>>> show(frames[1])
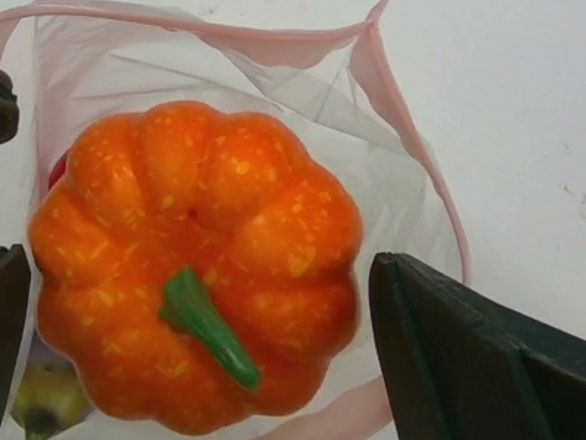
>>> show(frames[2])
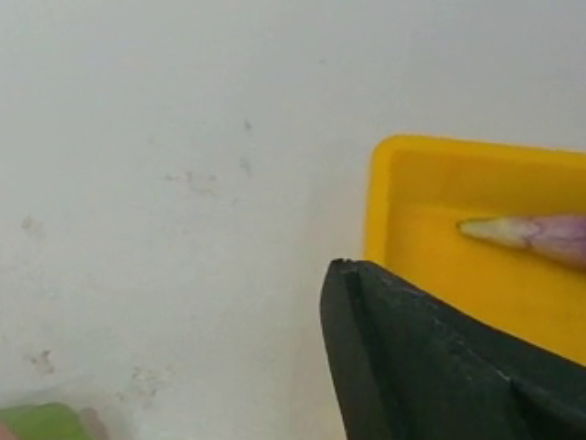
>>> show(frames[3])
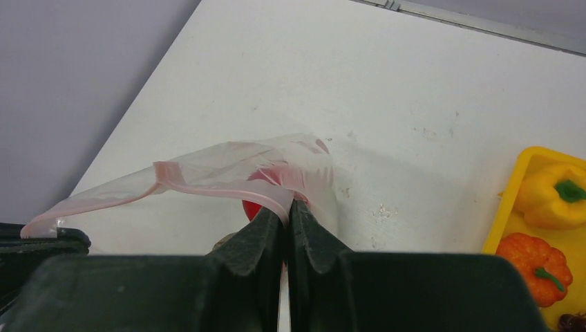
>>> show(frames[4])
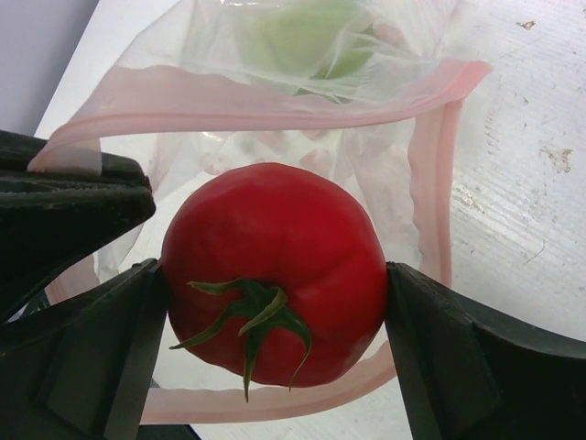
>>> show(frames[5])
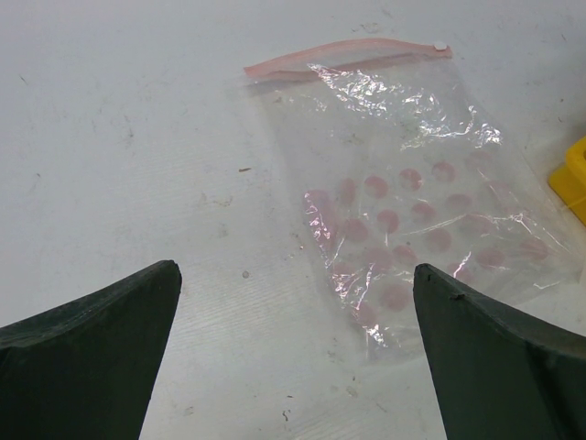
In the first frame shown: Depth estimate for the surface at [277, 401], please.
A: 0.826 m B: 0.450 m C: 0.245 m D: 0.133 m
D
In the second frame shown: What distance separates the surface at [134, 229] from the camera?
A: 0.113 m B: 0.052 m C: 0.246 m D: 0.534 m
D
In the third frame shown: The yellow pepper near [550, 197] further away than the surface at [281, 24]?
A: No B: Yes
A
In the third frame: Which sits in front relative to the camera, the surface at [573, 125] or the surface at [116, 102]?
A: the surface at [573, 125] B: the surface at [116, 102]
A
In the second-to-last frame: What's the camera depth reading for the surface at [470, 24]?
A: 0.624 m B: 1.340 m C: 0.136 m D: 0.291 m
D
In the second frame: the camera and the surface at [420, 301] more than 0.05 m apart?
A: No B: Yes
B
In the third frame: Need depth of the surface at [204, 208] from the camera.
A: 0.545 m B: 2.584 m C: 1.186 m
A
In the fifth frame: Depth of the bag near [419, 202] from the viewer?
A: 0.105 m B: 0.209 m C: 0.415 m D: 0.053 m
C
